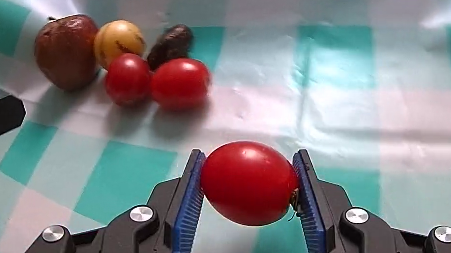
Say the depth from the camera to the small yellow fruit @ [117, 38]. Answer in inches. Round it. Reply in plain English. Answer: 8 inches or so.
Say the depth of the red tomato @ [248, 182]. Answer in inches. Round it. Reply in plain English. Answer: 4 inches or so.
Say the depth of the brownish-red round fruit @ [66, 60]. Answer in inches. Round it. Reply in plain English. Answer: 8 inches or so.
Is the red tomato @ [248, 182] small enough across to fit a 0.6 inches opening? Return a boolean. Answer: false
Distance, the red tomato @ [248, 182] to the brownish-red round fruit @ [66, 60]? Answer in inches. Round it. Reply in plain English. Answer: Estimated: 7 inches.
